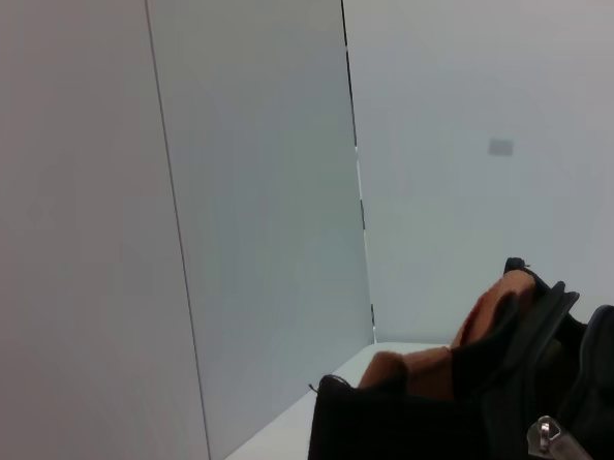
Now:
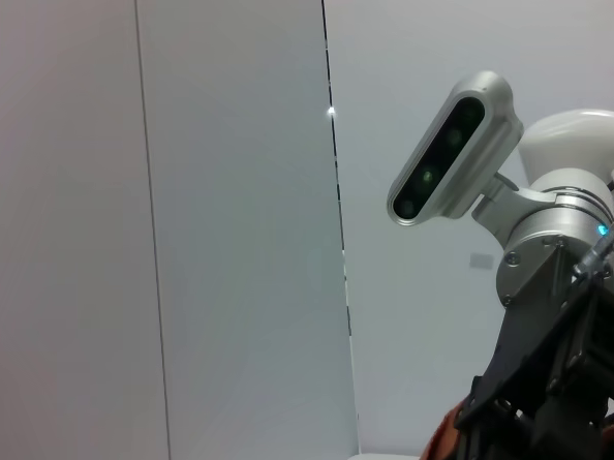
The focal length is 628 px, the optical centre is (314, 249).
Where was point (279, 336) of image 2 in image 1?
[295, 230]
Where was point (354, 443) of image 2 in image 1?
[369, 335]
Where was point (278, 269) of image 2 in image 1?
[291, 161]
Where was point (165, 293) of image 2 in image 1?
[180, 186]
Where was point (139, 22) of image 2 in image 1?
out of view
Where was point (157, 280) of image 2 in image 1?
[171, 173]
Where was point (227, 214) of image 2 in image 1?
[238, 103]
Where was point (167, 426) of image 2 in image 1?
[191, 318]
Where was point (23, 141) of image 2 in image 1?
[19, 21]
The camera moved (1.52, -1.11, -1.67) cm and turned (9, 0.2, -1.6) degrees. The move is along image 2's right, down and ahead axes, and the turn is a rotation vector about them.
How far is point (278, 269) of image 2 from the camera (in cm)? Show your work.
Same point in image 1: (291, 161)
Lens distortion: small
Corrected for the turn = (291, 161) rotated by (-9, -0.2, 1.6) degrees = (290, 260)
Shift in x = 290 - 278 = 12 px
Pixels from centre = 290 - 314 = -24 px
Depth = (focal length * move right - pixels from centre * move ahead) / shift = (628 * 1.52 - (-24) * (-1.67)) / 12 = (954.56 - 40.08) / 12 = 914.48 / 12 = 76.2 cm
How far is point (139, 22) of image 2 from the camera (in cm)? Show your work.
Same point in image 1: out of view, so can't triangulate
Depth by eye ~ 57.9 cm
